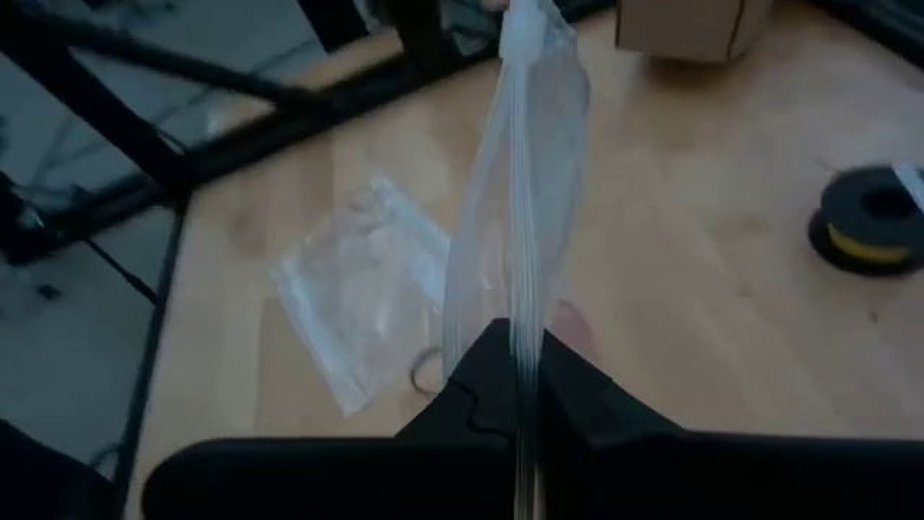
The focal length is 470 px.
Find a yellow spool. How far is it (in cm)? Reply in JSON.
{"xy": [866, 217], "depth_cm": 28.5}
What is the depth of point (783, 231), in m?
0.33
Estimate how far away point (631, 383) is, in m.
0.31
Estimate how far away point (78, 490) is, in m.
0.36
